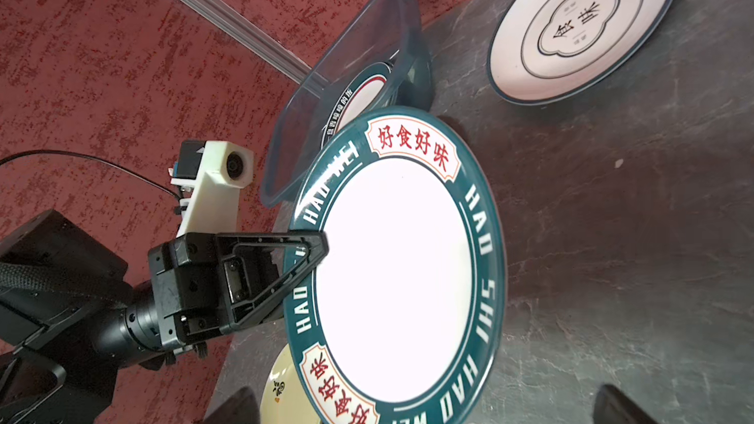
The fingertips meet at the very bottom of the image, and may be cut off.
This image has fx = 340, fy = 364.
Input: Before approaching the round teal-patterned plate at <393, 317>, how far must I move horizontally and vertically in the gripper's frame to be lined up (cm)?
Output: left by 1.3, then down by 5.2
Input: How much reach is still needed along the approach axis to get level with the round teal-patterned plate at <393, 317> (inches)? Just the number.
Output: 3.6
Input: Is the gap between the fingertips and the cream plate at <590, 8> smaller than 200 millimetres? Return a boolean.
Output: false
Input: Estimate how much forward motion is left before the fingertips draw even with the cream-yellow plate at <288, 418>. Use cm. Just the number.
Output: 22.4
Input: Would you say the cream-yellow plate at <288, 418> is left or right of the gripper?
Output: left
